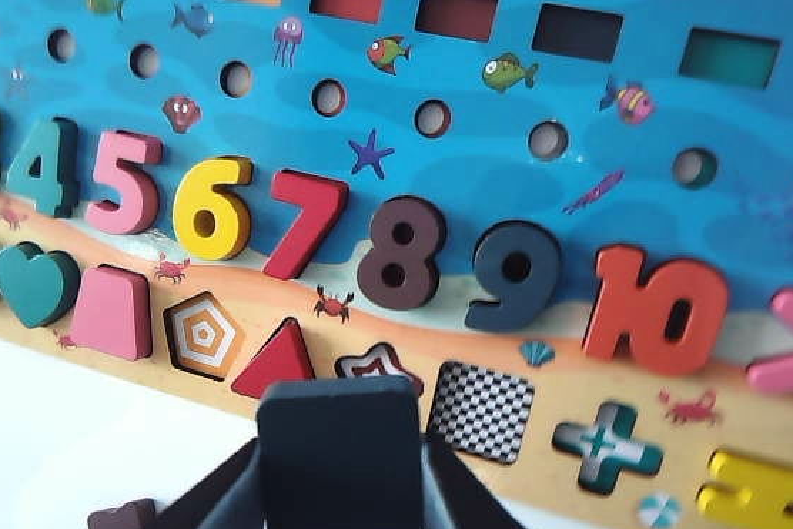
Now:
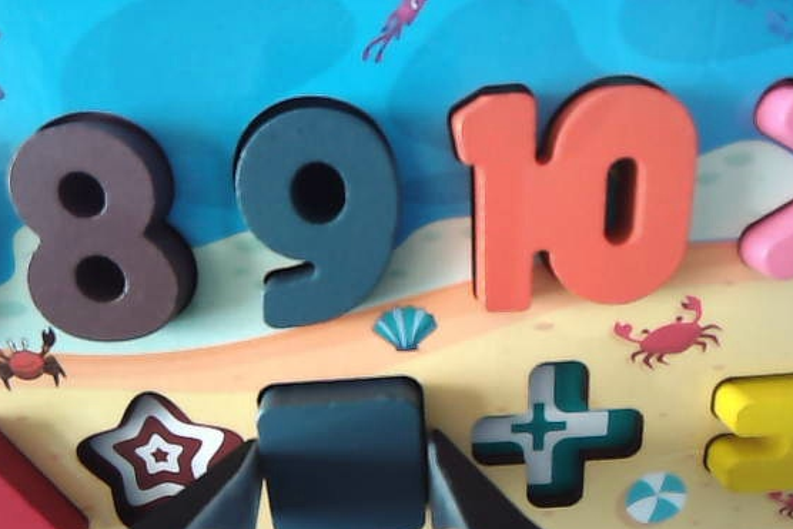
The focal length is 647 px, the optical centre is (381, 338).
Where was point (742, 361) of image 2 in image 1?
[733, 440]
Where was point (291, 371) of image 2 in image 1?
[465, 356]
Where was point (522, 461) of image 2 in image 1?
[581, 459]
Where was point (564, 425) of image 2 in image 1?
[614, 446]
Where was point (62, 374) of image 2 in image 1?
[347, 318]
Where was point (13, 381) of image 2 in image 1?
[322, 313]
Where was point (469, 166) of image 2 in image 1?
[600, 278]
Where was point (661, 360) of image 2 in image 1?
[683, 423]
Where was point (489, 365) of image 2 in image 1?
[578, 392]
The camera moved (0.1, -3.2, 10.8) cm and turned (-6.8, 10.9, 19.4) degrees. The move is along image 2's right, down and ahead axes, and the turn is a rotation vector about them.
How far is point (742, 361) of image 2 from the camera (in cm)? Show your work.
In image 1: (733, 440)
Lens distortion: small
Without the rotation = (733, 440) rotated by (6.8, -10.9, -19.4) degrees = (588, 266)
Disparity in x = 588 - 742 = -154 px
Pixels from centre = 588 - 381 = 207 px
Depth = (focal length · move right - pixels from centre · move ahead) / disparity = (647 · 0.1 - 207 · 10.8) / (-154) = (64.7 - 2235.6) / (-154) = -2170.9 / (-154) = 14.1 cm
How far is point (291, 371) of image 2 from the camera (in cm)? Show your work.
In image 1: (465, 356)
Lens distortion: small
Without the rotation = (465, 356) rotated by (6.8, -10.9, -19.4) degrees = (332, 272)
Disparity in y = 272 - 371 = -99 px
Pixels from centre = 272 - 338 = -66 px
Depth = (focal length · move down - pixels from centre · move ahead) / disparity = (647 · (-3.2) - (-66) · 10.8) / (-99) = (-2070.4 - (-712.8)) / (-99) = -1357.6 / (-99) = 13.7 cm
